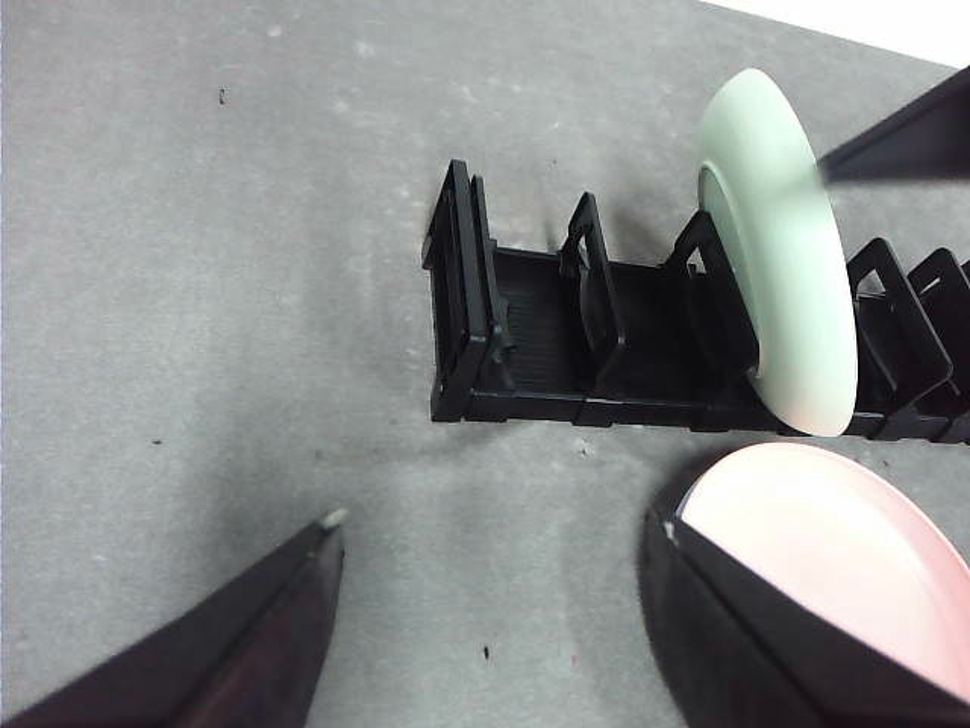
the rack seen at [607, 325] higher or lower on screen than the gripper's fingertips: higher
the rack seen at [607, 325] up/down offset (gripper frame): 1.4 inches down
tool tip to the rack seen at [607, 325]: 9.7 inches
